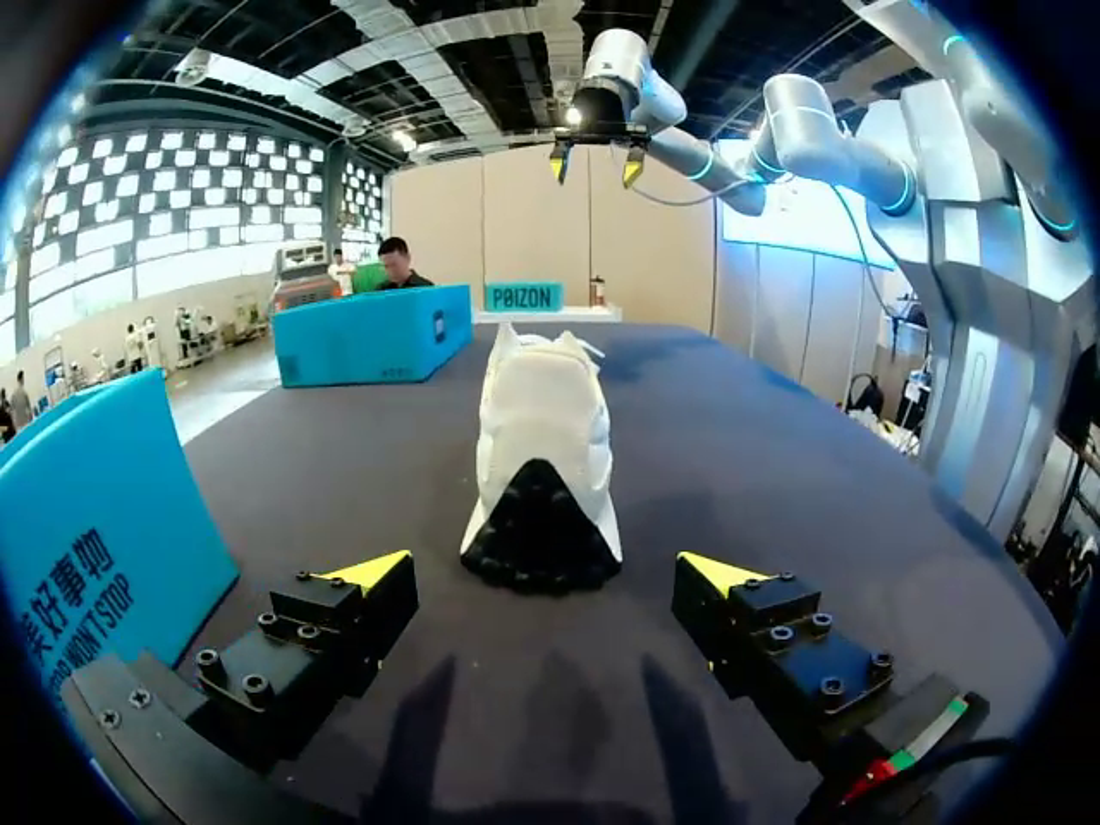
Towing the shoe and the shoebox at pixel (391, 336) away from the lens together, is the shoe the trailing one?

yes

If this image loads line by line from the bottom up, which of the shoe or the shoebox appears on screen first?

the shoe

